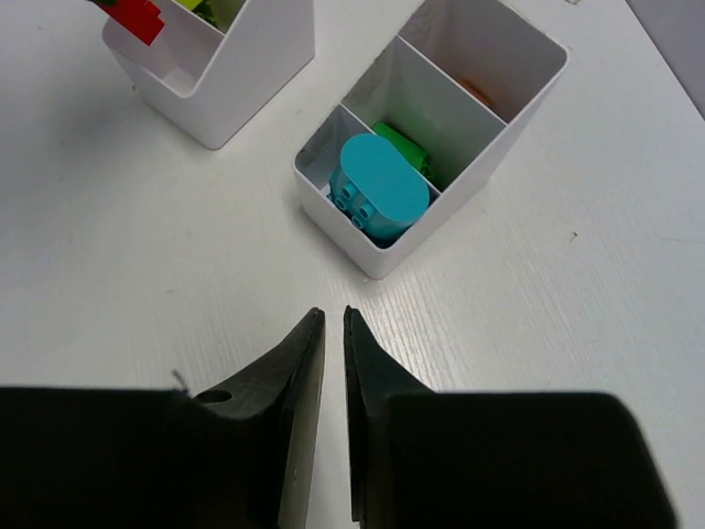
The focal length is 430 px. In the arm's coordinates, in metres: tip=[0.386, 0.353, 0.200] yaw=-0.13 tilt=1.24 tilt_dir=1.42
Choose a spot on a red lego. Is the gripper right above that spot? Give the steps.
Red lego: at (138, 15)
Going straight down, the gripper lands at: (333, 376)
Offset right in the image ~ -0.131 m
Offset up in the image ~ 0.212 m
Image right, in the arm's axes = (cos(yaw), sin(yaw)) = (cos(-0.13), sin(-0.13)) = (0.992, -0.130)
Image up, in the arm's axes = (-sin(yaw), cos(yaw)) = (0.130, 0.992)
Move = offset right * image right + offset up * image up = -0.131 * (0.992, -0.130) + 0.212 * (0.130, 0.992) = (-0.102, 0.227) m
Target = tip + move = (0.386, 0.353) + (-0.102, 0.227) = (0.284, 0.580) m
Length of the move = sqrt((-0.102)**2 + 0.227**2) = 0.249 m
Lined up (within 0.02 m)? 0.249 >= 0.02, so no
